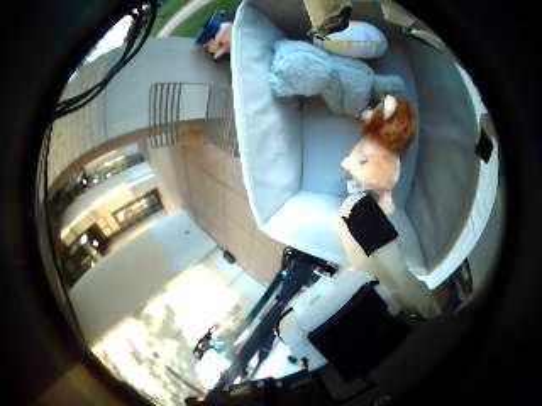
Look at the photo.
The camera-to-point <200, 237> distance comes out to 3.1 m.
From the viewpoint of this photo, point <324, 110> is 0.2 m away.
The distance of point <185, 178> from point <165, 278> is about 2.3 m.
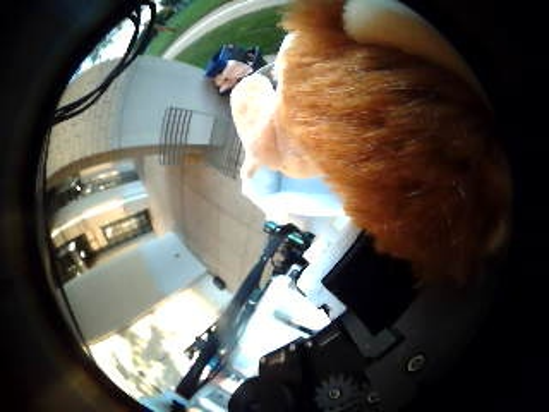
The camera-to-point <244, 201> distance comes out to 1.6 m.
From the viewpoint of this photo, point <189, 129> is 1.0 m away.
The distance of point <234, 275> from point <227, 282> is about 0.5 m.
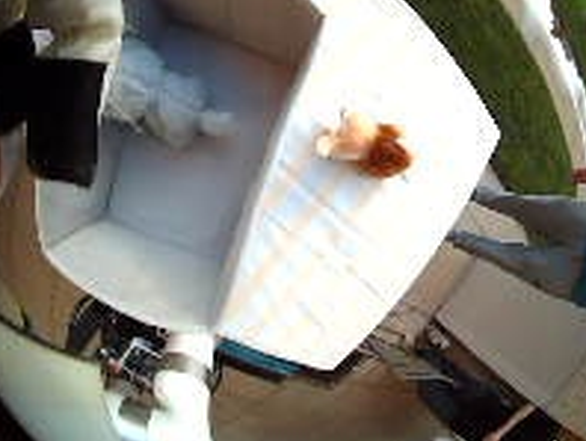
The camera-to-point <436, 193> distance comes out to 0.4 m.
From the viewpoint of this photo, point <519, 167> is 1.3 m away.
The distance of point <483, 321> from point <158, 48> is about 2.0 m.
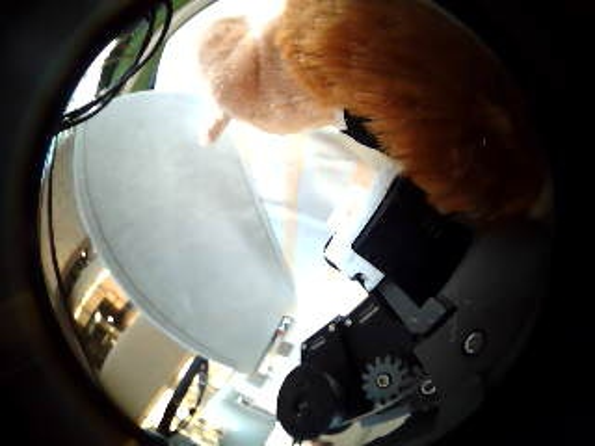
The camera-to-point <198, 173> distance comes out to 0.1 m.
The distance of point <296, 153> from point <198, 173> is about 0.1 m.
